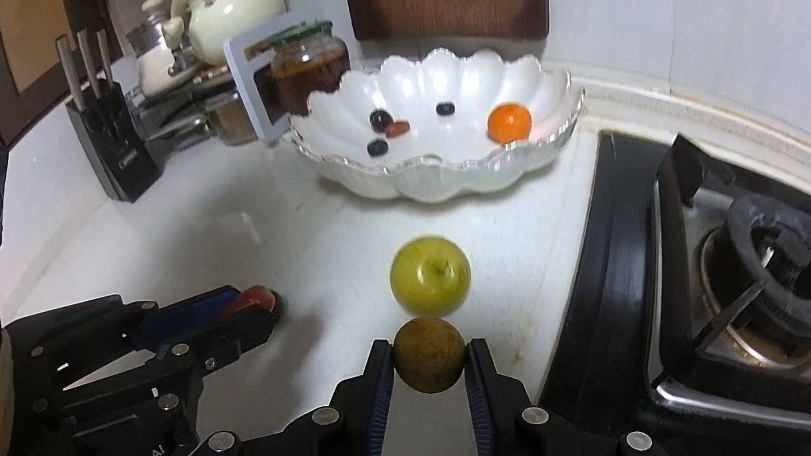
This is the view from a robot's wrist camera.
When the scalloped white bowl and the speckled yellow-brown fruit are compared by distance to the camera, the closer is the speckled yellow-brown fruit.
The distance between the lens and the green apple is 0.19 meters.
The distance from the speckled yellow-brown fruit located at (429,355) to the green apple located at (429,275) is 0.09 meters.
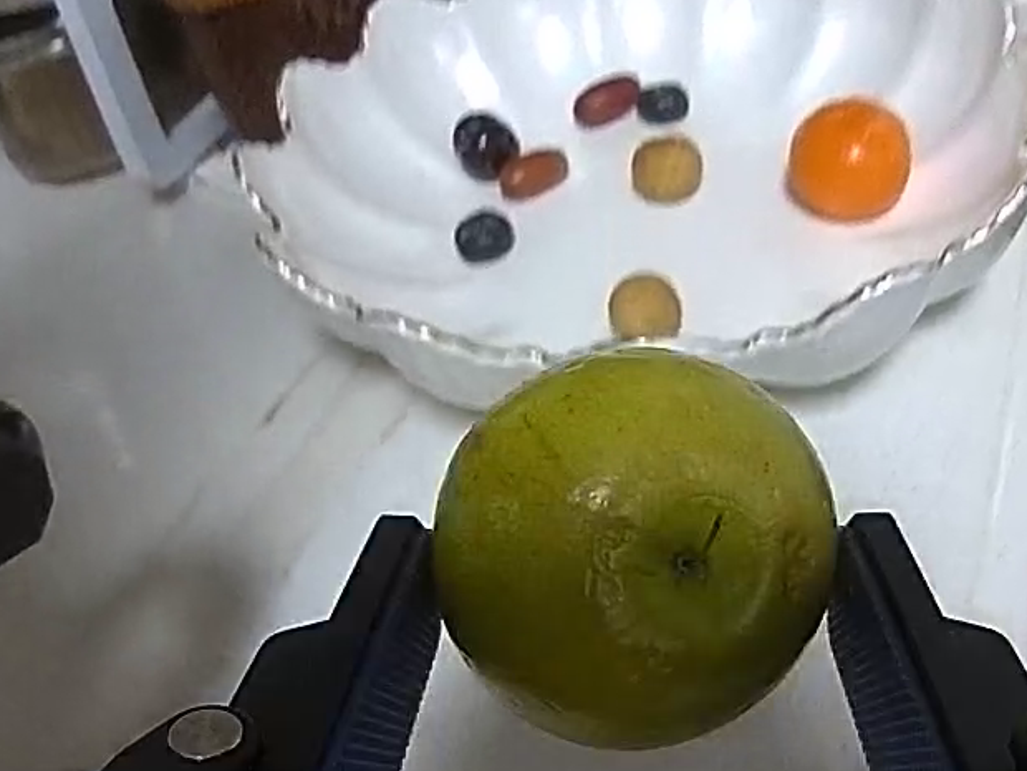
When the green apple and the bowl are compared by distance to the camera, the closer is the green apple.
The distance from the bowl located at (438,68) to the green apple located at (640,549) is 0.36 meters.
